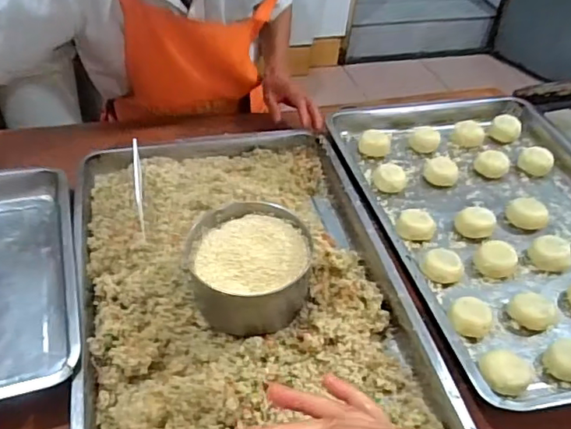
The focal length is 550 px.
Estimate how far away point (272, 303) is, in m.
0.596
